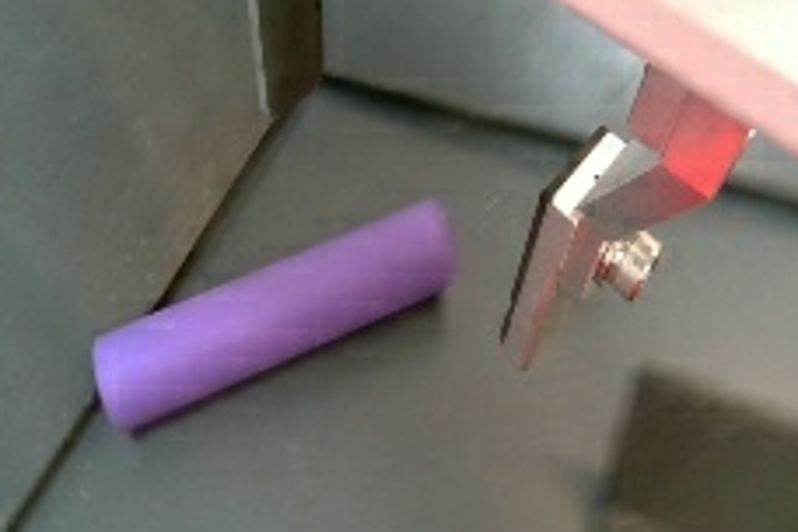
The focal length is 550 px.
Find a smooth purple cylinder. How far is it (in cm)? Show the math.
Location: (166, 362)
Endpoints: (98, 392), (449, 236)
Span in the image = sqrt((449 - 98)^2 + (392 - 236)^2) = 384 px
Physical span: about 15.1 cm
Depth = focal length * physical span / span in the image = 550 * 15.1 / 384 = 21.6 cm
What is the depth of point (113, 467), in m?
0.229
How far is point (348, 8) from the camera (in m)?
0.329
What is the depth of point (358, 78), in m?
0.331
